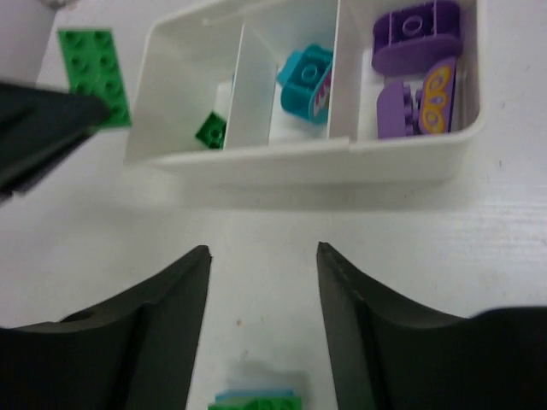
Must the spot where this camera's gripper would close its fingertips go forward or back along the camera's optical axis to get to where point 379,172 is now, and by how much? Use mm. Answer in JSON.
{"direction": "forward", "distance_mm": 87}

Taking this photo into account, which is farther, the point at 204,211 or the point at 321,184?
the point at 204,211

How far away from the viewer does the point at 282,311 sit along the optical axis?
28.4 cm

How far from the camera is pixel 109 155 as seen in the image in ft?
1.490

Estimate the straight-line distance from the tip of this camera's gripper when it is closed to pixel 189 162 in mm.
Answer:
128

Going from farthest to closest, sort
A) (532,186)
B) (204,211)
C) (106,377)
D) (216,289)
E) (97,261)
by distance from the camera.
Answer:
(97,261) → (204,211) → (216,289) → (532,186) → (106,377)

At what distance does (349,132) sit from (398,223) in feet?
0.258

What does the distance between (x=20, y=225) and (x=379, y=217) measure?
1.813 ft

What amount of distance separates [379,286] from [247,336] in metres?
0.226

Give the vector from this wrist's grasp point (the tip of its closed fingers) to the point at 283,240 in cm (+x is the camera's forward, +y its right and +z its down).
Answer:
(14.9, 1.2, 1.0)

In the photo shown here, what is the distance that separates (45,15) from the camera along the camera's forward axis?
0.699 meters

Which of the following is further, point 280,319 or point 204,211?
point 204,211

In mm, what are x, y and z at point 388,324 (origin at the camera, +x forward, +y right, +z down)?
(61, 21, 21)

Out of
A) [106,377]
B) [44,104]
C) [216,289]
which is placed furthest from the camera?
[216,289]

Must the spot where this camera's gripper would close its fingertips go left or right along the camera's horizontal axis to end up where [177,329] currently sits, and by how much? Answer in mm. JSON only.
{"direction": "left", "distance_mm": 25}

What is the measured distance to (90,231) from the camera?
1.434 ft

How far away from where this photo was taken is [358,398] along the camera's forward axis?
0.080 meters

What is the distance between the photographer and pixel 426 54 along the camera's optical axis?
0.240 m

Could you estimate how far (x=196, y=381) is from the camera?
1.014 ft

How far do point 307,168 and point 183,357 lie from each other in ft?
0.524

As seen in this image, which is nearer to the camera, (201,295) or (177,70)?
(201,295)

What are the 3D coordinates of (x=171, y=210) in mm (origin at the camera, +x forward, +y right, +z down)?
(373, -115, 3)

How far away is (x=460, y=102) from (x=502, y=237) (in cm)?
9.6

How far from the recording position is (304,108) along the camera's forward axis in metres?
0.273

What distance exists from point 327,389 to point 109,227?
12.49 inches

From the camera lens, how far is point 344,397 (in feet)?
0.319

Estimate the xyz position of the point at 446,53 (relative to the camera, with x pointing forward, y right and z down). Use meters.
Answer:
(0.237, 0.122, -0.110)
